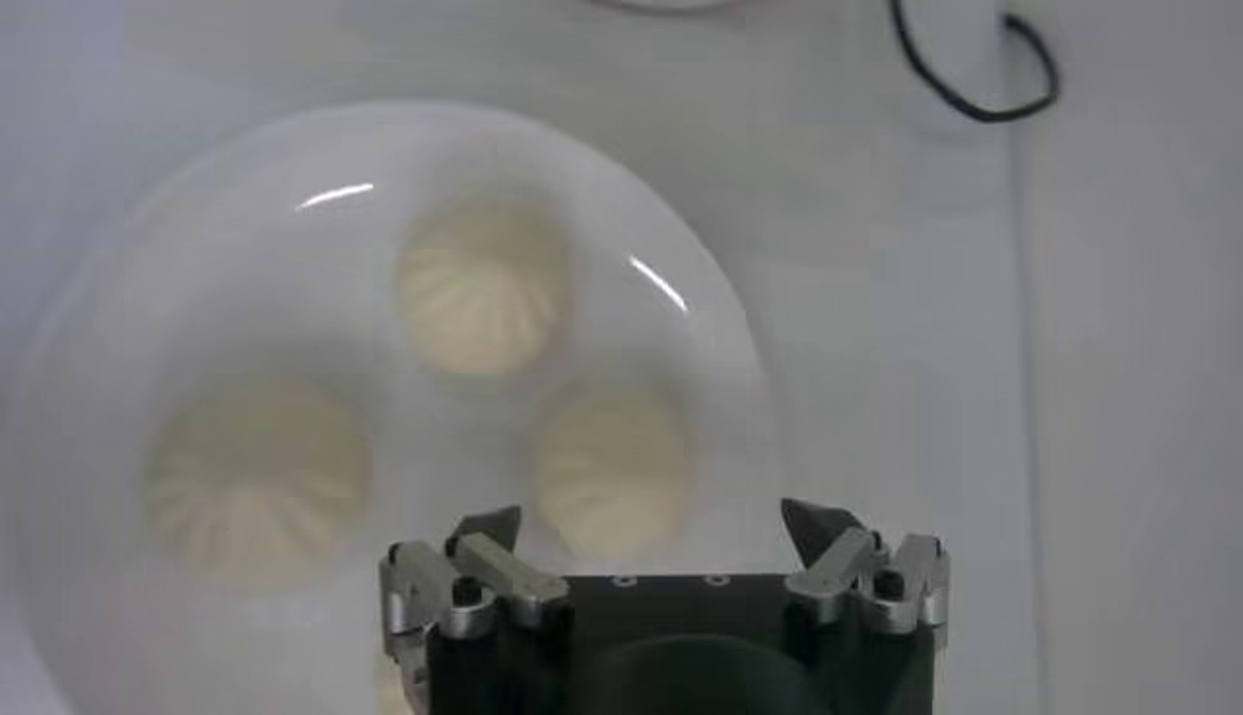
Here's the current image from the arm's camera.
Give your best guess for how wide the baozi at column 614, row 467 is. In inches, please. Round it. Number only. 3
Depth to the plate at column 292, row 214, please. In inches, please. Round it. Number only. 11
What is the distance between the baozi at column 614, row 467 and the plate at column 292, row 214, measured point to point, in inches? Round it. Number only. 8
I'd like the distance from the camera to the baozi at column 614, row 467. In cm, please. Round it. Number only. 33
